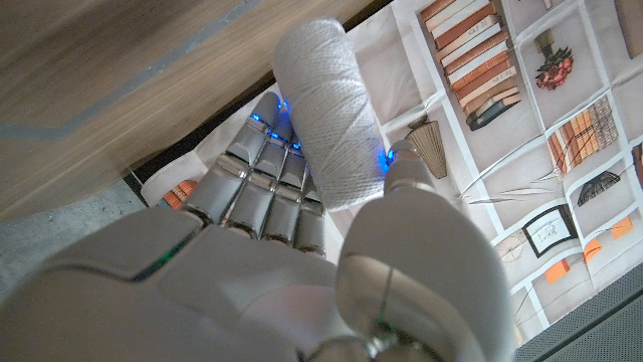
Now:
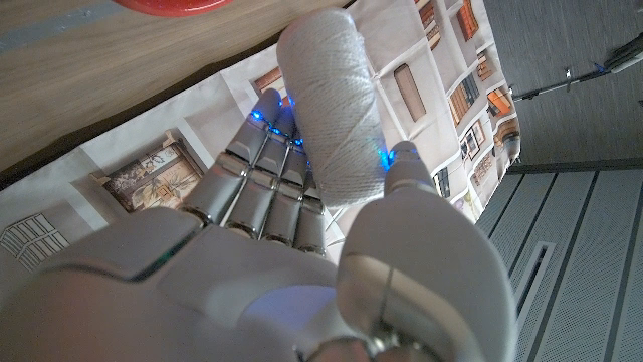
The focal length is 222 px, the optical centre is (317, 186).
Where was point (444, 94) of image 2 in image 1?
out of view
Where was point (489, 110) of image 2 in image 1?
out of view
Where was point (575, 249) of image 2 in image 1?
out of view
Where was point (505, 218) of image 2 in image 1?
out of view
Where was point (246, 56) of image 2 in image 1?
out of view
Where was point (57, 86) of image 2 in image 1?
[289, 21]
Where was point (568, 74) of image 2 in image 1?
out of view
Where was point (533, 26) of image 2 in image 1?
out of view
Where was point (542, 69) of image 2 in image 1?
out of view
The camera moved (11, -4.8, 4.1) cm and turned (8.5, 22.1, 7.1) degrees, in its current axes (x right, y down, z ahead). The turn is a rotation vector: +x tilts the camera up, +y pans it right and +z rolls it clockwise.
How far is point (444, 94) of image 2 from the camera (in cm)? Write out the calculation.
Same point in image 1: out of view, so can't triangulate
Depth ≈ 71.9 cm
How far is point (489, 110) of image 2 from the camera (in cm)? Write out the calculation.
Same point in image 1: out of view, so can't triangulate
Depth ≈ 89.9 cm
